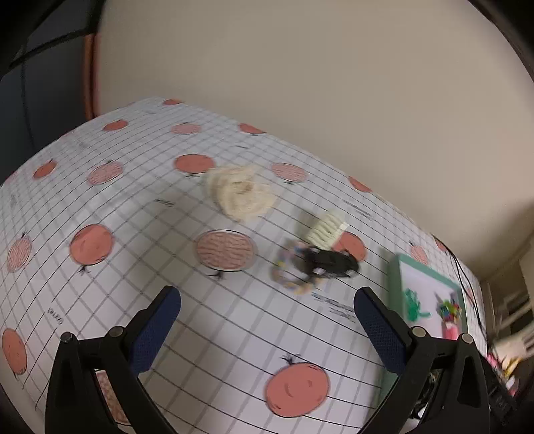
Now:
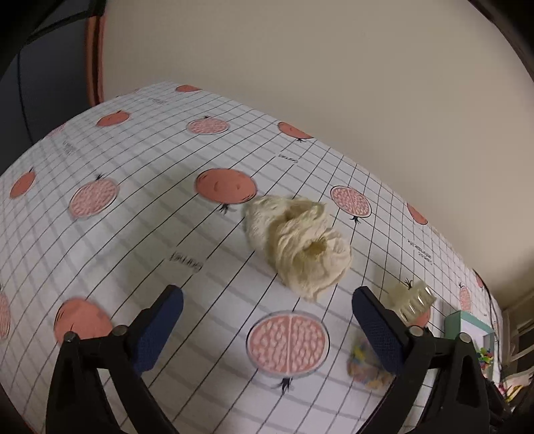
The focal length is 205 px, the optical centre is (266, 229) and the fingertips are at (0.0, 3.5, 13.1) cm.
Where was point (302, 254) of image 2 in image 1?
[232, 193]
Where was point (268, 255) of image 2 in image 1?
[214, 197]
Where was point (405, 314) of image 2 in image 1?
[319, 234]
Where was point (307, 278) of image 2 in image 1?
[237, 207]
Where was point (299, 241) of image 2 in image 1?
[229, 183]
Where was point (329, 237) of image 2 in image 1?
[254, 184]
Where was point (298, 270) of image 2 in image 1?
[231, 202]
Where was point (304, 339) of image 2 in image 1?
[236, 247]
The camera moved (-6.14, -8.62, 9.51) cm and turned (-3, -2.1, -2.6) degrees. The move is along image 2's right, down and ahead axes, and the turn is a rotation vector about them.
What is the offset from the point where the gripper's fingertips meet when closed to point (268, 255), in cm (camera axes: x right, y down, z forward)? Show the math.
Match in image 1: (214, 197)
Lens distortion: small
Without the rotation = (214, 197) rotated by (3, 2.1, 2.6) degrees = (223, 184)
Disparity in y = 184 - 255 = -71 px
Pixels from centre = 184 - 229 = -45 px
Depth = (focal length × move down - pixels from centre × move ahead) / disparity = (205 × (-8.62) - (-45) × 9.51) / (-71) = (-1767.1 - (-427.95)) / (-71) = -1339.15 / (-71) = 18.9 cm
Right of the camera ≈ 0.3 cm
Down from the camera ≈ 2.3 cm
From the fingertips = (right, down, depth) - fingertips = (0.3, 2.3, 18.9) - (0.0, 3.5, 13.1) = (0.3, -1.2, 5.8) cm
Would closing now pinch that exact spot? no
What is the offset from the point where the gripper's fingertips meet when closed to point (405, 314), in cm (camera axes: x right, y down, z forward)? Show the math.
Match in image 1: (319, 234)
Lens distortion: too large to triangulate
Depth by eye ≈ 15.6 cm
Right of the camera ≈ 13.7 cm
Down from the camera ≈ 8.3 cm
From the fingertips = (right, down, depth) - fingertips = (13.7, 8.3, 15.6) - (0.0, 3.5, 13.1) = (13.7, 4.8, 2.5) cm
Would closing now pinch that exact spot? no
